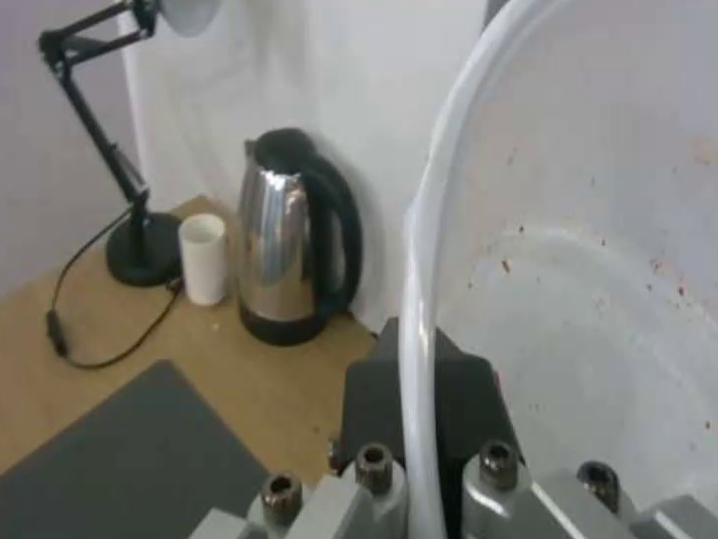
**In the actual world, pixel <276, 285> is how far from the white round bowl seen at <649, 243>, in cm? Format: JSON**
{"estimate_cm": 58.2}

**Measured from the camera, is pixel <100, 261> farther than the white round bowl seen at <649, 243>? Format: JSON**
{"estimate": true}

**what is distance between pixel <93, 487> and pixel <152, 203>
Give it in cm. Format: JSON**
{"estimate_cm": 81.6}

**i need the depth for pixel <276, 285>
Give it in cm. Format: JSON**
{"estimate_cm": 72.5}

**Depth to pixel <229, 266>, please. Give it in cm. Format: JSON**
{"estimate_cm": 85.4}

